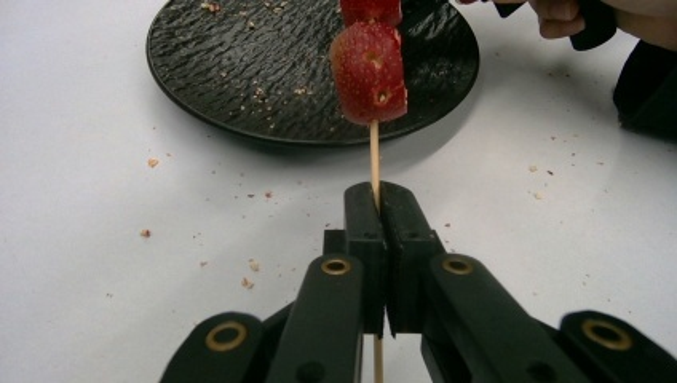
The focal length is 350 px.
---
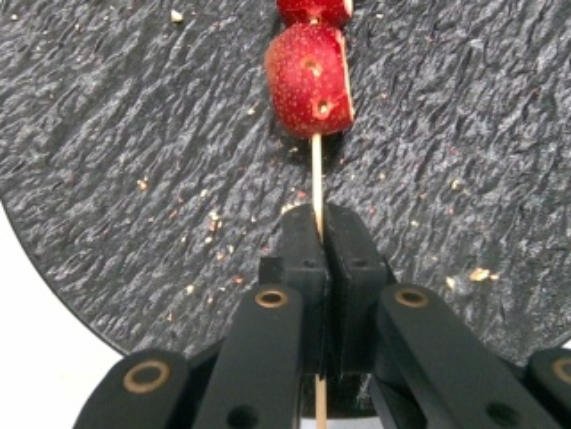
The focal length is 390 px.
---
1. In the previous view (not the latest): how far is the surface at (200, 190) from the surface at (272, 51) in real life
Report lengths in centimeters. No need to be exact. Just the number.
11
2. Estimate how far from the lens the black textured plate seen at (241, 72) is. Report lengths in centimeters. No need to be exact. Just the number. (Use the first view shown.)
21
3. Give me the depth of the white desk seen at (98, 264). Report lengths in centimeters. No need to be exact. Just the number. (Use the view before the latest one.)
15
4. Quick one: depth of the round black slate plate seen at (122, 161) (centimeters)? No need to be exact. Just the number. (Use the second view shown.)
12
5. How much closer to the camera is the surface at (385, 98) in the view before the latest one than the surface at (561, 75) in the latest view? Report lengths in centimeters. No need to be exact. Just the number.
2
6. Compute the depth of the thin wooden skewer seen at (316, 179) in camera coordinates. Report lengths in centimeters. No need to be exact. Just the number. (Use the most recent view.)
12
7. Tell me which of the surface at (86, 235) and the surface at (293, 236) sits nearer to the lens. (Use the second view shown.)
surface at (293, 236)
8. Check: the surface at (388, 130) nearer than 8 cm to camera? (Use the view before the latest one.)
no
